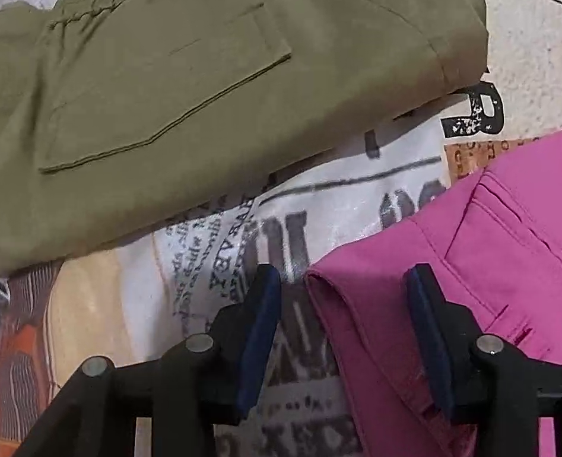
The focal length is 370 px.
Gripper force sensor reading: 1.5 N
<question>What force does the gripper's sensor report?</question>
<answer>The gripper's force sensor reports 1.5 N.</answer>
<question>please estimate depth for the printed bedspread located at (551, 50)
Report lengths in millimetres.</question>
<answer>around 144mm</answer>
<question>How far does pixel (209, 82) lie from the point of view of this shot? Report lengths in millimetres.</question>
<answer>around 126mm</answer>
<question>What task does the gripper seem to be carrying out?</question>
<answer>It seems to be handling clothes, with its fingers at the pink garment.</answer>
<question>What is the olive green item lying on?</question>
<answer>It is lying on a fabric printed with newspaper-style lettering.</answer>
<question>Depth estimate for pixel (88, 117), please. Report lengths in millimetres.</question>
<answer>around 137mm</answer>
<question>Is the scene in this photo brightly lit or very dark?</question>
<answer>Brightly lit</answer>
